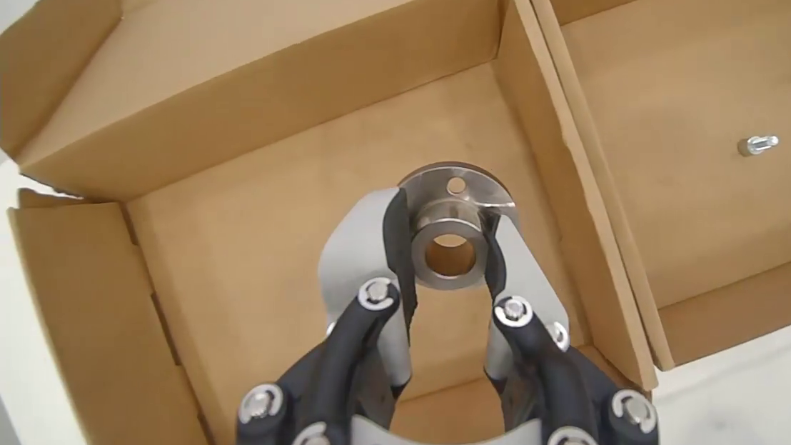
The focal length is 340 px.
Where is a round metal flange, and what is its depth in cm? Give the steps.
Location: (452, 198)
Opposite edges: (452, 162), (473, 285)
Size in pixels = sqrt((473 - 452)**2 + (285 - 162)**2) = 125 px
Real size ~ 5.0 cm
Distance from the camera = focal length * real size / size in pixels = 340 * 5.0 / 125 = 13.6 cm
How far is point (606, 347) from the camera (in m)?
0.199
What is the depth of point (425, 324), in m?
0.235
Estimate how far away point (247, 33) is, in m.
0.184
